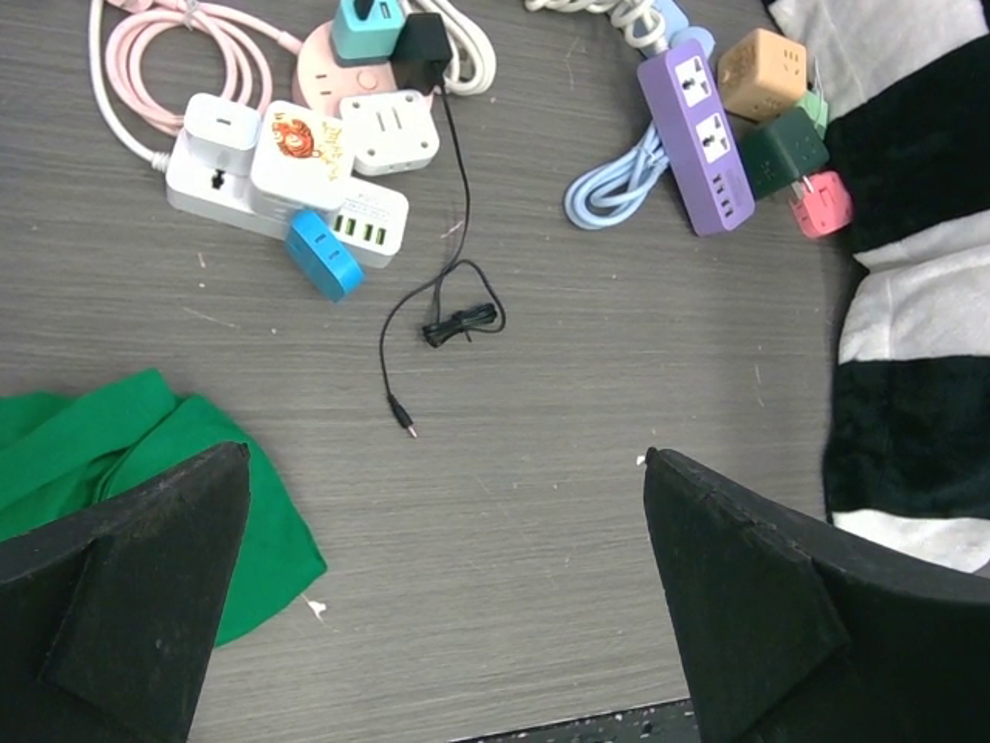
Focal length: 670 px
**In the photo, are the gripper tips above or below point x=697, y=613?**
above

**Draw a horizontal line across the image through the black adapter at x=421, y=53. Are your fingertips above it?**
no

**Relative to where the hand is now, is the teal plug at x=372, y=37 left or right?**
left

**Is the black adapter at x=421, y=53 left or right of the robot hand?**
left

